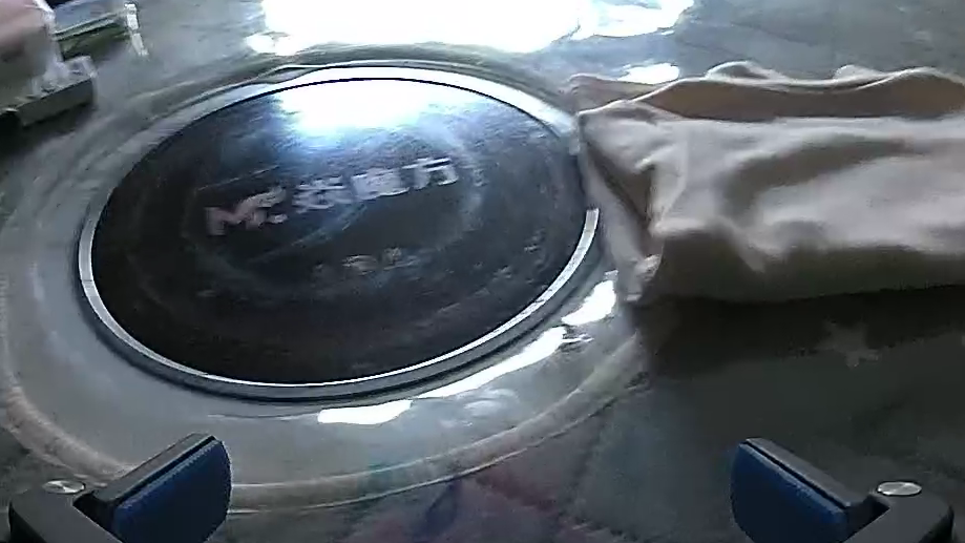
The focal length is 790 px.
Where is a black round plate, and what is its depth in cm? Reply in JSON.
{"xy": [333, 232], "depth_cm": 32.8}
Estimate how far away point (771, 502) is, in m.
0.114
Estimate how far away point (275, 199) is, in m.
0.349
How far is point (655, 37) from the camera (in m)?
0.480
